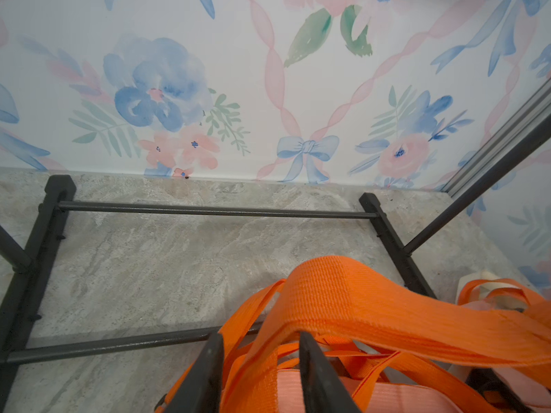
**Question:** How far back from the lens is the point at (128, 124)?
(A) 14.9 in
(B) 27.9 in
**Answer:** A

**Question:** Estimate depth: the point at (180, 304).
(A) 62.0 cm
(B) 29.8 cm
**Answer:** B

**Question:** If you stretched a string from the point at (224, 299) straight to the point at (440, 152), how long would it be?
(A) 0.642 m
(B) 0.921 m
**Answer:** A

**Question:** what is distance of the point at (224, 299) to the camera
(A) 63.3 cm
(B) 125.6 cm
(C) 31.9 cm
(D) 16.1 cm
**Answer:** C

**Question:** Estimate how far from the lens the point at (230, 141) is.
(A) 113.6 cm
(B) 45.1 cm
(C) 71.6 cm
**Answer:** B

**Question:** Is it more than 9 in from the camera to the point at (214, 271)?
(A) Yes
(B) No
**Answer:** A

